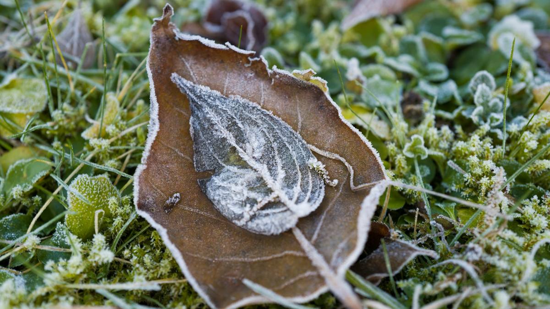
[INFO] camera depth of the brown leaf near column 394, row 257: 14 centimetres.
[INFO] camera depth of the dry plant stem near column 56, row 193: 17 centimetres.
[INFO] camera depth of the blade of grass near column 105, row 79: 17 centimetres.
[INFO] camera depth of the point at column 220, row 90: 15 centimetres.
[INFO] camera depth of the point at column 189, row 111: 15 centimetres.
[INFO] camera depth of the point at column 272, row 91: 15 centimetres.
